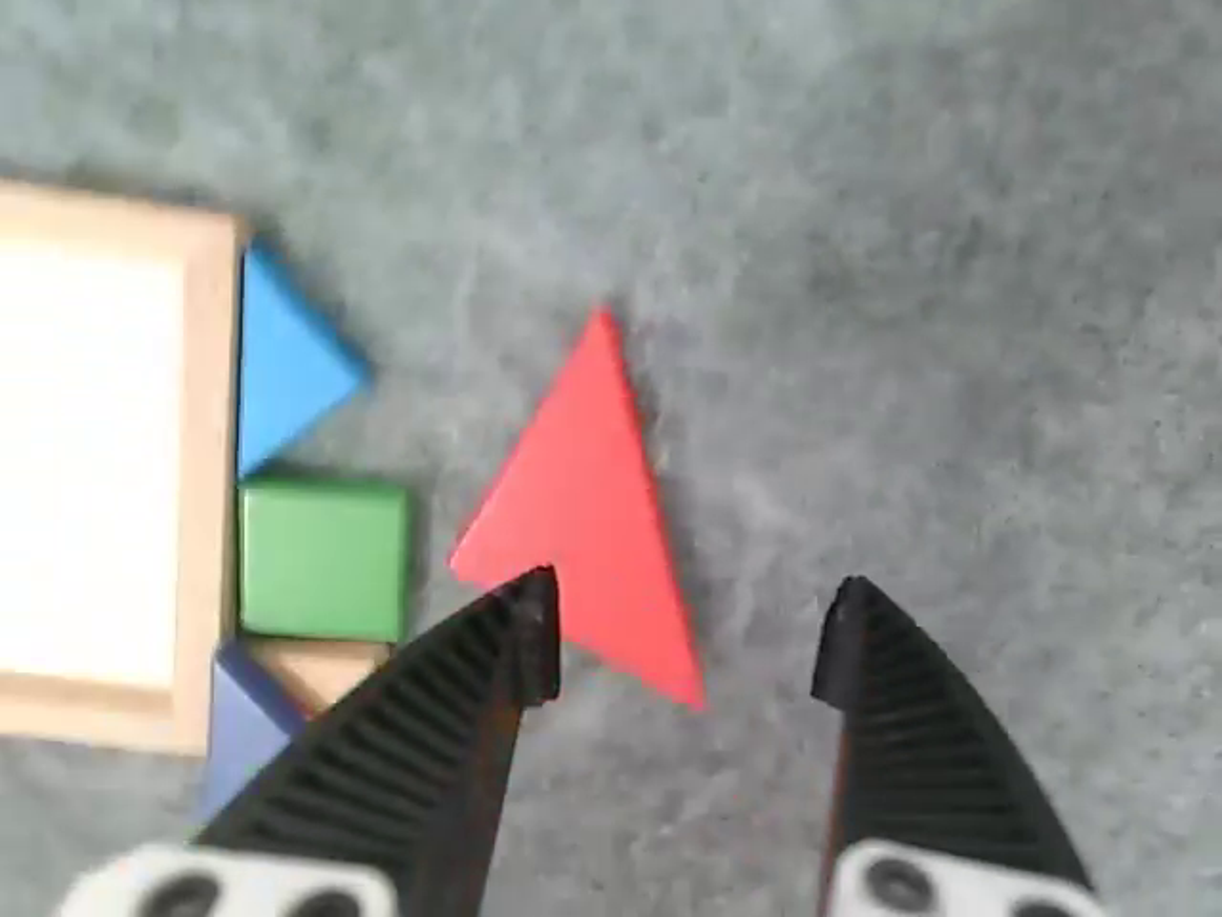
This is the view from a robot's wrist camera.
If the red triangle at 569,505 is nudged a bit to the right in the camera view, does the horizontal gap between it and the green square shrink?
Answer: no
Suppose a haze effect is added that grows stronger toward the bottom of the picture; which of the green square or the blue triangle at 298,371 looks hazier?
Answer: the green square
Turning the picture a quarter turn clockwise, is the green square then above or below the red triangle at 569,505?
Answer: above
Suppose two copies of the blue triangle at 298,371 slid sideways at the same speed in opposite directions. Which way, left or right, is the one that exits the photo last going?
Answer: right
